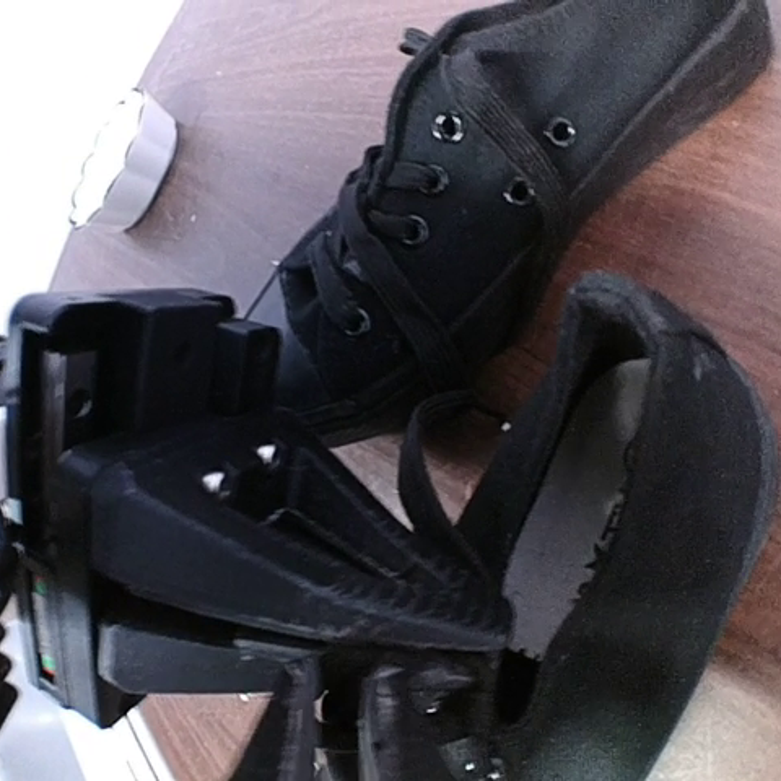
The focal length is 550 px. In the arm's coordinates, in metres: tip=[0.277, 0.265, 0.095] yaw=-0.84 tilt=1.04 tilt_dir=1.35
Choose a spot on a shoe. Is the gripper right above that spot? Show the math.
Shoe: pixel (534, 106)
Spot straight below the gripper: (339, 682)
Error right in the picture ~ 0.050 m
Error up in the picture ~ 0.129 m
Picture right, in the arm's axes = (cos(yaw), sin(yaw)) = (cos(-0.84), sin(-0.84)) = (0.667, -0.745)
Picture up, in the arm's axes = (-sin(yaw), cos(yaw)) = (0.745, 0.667)
Move = error right * picture right + error up * picture up = 0.050 * (0.667, -0.745) + 0.129 * (0.745, 0.667) = (0.129, 0.049) m
Target = tip + move = (0.277, 0.265) + (0.129, 0.049) = (0.406, 0.314) m
Length of the move = sqrt(0.129**2 + 0.049**2) = 0.138 m
Lined up (within 0.02 m)? 0.138 >= 0.02, so no
